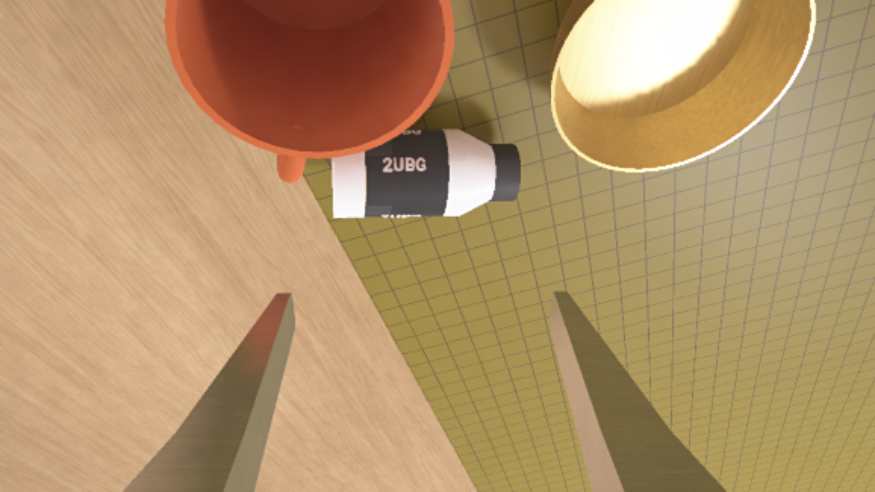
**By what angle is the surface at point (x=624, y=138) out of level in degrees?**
69°

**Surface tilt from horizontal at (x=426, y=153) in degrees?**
66°

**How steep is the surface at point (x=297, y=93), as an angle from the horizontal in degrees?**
90°

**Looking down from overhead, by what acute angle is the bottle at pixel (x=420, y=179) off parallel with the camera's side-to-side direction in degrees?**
6°

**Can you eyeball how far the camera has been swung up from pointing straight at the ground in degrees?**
47°

